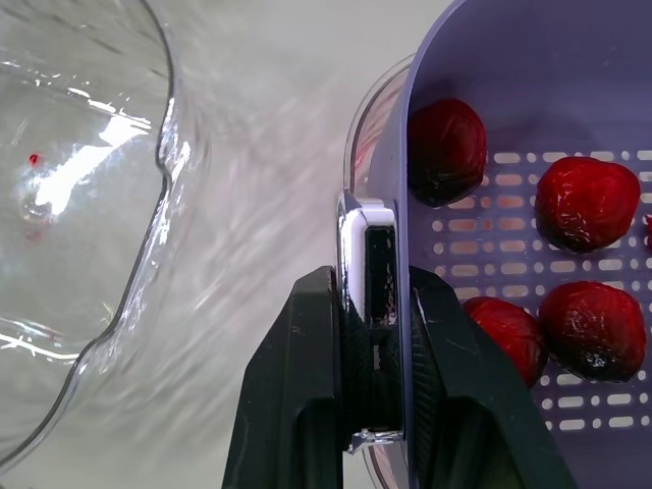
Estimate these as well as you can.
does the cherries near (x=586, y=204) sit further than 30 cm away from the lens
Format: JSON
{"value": false}
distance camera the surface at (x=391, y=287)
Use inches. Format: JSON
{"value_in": 2.7}
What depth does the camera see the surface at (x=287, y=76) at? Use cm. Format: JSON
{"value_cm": 18.9}
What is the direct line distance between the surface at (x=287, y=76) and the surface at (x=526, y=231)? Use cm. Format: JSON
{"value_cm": 12.6}
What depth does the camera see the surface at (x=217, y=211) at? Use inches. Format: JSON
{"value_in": 7.2}
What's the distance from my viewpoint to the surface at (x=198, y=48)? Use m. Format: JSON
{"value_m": 0.185}
